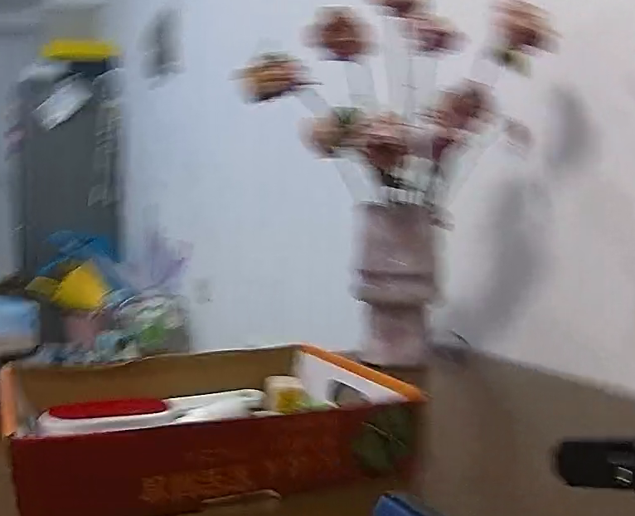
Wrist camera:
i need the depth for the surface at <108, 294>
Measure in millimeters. About 2656 mm.
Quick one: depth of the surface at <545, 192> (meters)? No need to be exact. The depth is 0.93 m.
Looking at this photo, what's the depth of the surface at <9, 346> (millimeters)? I'd say 627 mm.
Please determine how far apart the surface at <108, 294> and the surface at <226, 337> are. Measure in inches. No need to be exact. 34 in
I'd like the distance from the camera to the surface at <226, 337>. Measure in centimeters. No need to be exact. I'd say 207 cm.
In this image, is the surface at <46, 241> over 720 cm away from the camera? no
